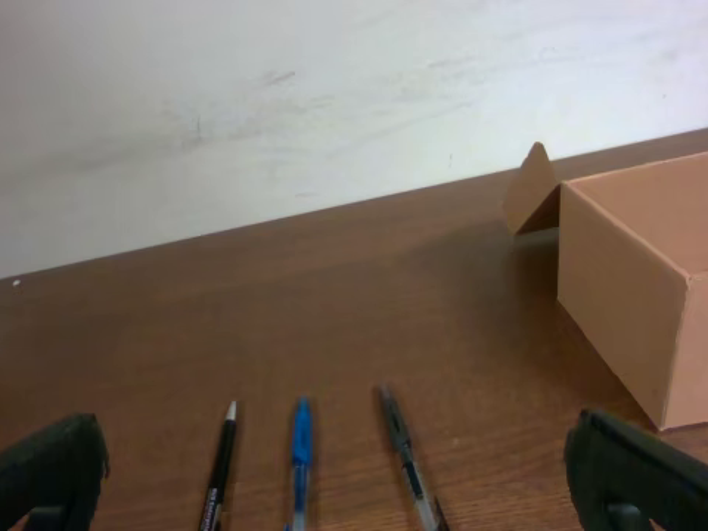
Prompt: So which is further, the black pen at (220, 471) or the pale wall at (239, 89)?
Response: pale wall

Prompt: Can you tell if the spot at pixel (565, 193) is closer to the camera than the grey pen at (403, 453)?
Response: No.

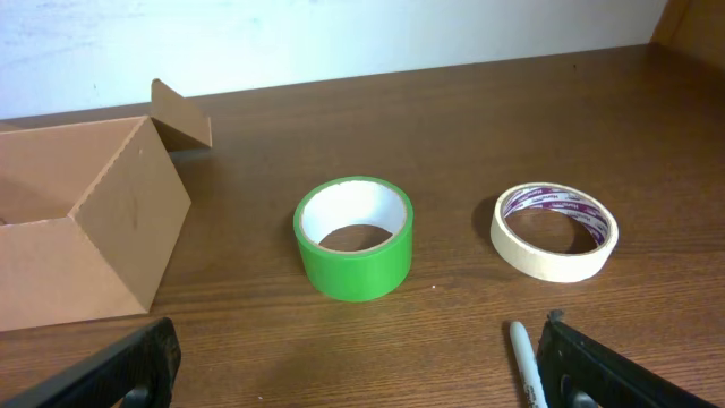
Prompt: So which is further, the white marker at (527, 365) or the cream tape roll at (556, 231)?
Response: cream tape roll

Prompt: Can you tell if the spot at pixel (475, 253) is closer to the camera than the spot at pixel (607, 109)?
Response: Yes.

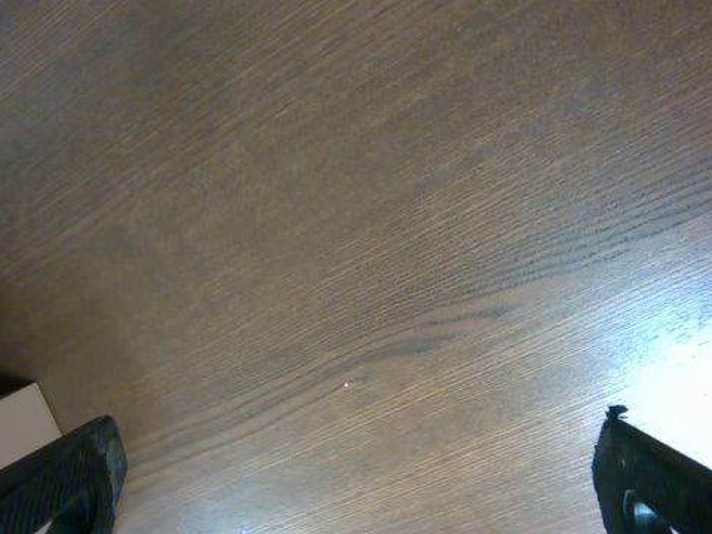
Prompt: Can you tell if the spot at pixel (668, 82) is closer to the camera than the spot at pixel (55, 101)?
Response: Yes.

